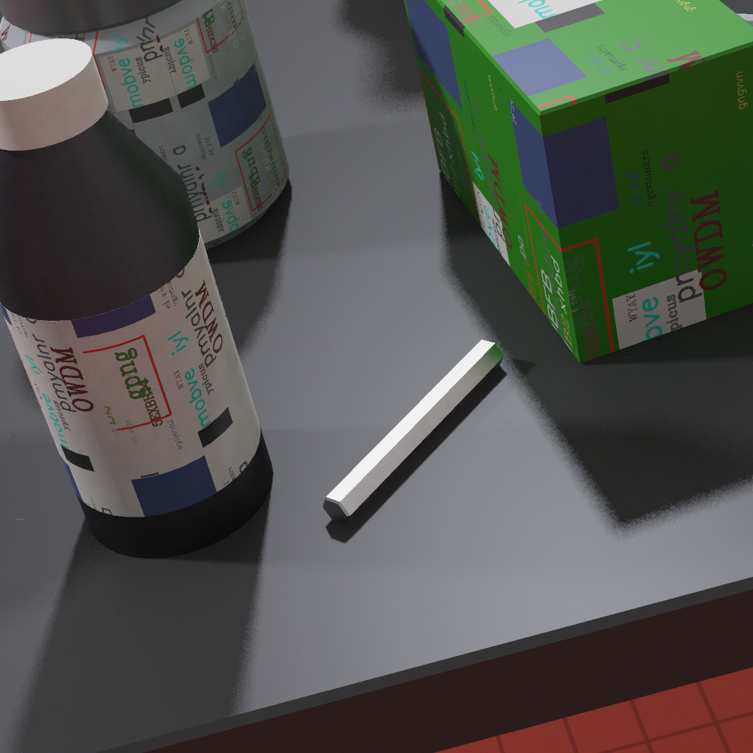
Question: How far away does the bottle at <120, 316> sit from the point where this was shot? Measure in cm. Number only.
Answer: 40.8

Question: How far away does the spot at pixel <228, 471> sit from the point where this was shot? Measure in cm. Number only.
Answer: 44.7

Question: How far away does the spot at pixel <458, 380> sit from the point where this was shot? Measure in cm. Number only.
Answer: 47.5

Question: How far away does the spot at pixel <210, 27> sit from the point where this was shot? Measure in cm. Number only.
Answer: 53.7

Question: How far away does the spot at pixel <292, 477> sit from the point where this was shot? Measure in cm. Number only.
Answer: 46.9

